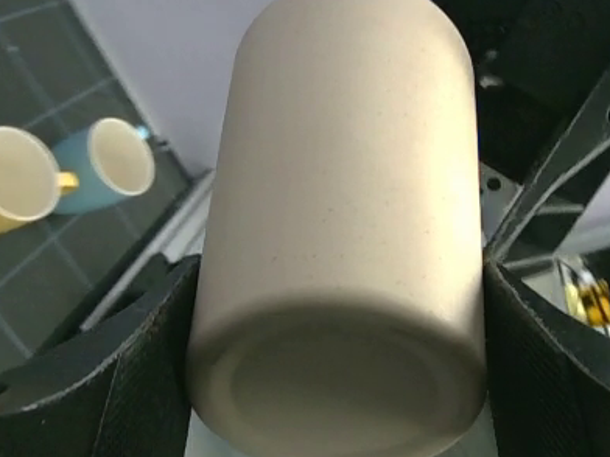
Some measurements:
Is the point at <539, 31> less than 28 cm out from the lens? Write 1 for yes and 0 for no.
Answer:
1
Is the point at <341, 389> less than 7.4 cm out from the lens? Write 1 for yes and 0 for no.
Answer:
0
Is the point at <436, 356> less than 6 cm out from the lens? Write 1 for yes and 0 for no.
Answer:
0
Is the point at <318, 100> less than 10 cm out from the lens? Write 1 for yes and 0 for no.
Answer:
0
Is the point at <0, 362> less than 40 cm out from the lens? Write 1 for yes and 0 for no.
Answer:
0
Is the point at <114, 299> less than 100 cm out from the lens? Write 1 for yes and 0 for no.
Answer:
1
